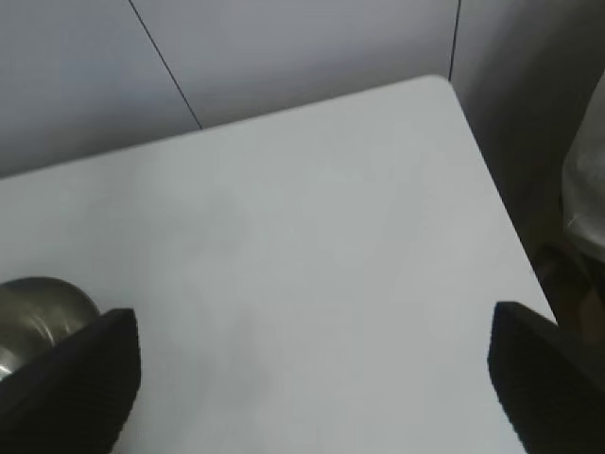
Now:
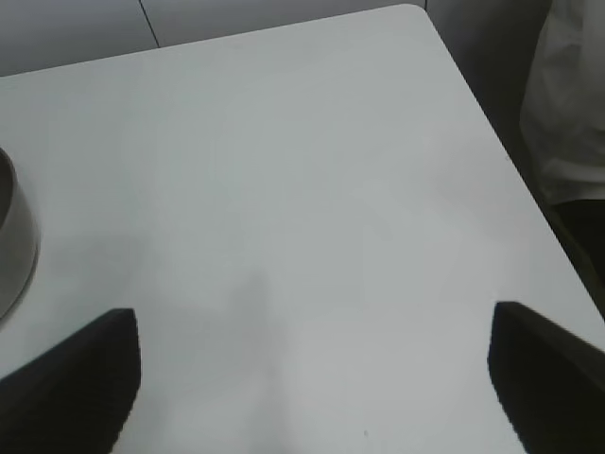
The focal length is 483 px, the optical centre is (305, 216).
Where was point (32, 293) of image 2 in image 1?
out of view
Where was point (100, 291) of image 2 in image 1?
out of view
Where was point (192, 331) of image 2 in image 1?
out of view
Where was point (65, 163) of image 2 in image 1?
hidden
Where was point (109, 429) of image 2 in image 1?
on the gripper
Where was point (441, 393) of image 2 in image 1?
out of view
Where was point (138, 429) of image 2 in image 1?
out of view
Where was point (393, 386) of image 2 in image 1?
out of view
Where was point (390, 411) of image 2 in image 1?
out of view
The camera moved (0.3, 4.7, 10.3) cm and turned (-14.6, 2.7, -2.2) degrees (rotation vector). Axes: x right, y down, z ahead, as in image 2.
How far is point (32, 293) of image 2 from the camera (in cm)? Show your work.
Same point in image 1: out of view, so can't triangulate
Depth by eye ~ 40.1 cm
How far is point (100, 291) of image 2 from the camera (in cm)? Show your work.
Same point in image 1: out of view, so can't triangulate
Depth by eye ~ 39.8 cm
